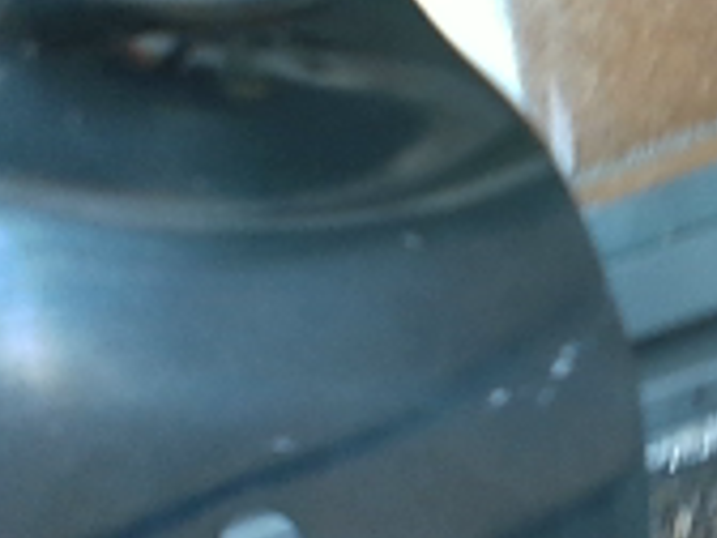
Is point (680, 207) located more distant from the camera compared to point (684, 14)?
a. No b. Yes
a
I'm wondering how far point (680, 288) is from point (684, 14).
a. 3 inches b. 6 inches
a
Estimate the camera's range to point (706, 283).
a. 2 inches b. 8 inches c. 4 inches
b
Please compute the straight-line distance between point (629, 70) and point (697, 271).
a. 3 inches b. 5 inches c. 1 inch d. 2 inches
a
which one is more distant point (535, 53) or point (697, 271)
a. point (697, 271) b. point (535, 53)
b
